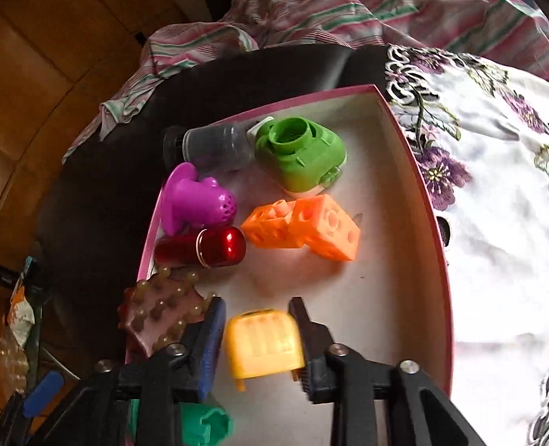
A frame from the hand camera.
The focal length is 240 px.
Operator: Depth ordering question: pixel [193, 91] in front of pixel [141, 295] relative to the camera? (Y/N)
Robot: N
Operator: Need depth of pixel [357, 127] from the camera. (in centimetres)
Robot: 18.2 centimeters
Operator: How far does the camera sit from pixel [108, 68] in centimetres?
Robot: 71.9 centimeters
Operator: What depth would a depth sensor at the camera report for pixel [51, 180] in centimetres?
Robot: 61.7 centimeters
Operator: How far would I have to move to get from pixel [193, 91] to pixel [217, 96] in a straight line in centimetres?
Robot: 8.1 centimeters
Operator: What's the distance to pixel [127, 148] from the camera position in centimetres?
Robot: 35.6 centimeters
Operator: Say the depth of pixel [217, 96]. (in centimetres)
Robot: 31.5 centimeters
